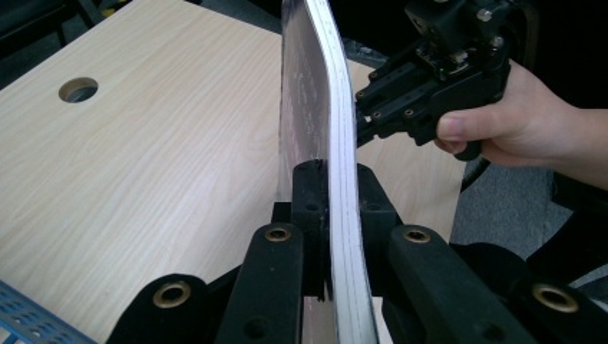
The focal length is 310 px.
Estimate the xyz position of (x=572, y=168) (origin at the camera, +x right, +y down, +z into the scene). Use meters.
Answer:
(0.222, -0.003, 0.255)

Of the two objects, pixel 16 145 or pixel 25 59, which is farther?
pixel 25 59

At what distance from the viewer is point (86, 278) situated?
0.301 m

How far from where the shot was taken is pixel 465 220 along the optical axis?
3.475ft

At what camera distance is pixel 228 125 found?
0.411 m

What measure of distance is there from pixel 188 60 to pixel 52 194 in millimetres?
254

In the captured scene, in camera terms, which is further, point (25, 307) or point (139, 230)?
point (139, 230)

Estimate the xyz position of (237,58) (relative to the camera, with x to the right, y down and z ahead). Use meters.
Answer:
(-0.103, -0.177, 0.481)

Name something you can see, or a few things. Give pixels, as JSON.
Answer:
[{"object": "thick page block", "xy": [323, 86]}]

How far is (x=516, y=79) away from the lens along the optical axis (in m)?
0.212

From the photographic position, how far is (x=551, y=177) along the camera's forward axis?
1.171m

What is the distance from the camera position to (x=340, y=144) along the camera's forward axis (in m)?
0.080

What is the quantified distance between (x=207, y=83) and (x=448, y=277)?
0.449 metres

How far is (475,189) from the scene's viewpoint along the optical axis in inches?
44.09

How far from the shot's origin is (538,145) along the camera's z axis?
0.746 ft

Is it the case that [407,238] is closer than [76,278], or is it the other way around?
[407,238]

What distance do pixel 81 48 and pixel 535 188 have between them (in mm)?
1393

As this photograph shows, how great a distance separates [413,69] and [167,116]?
320mm
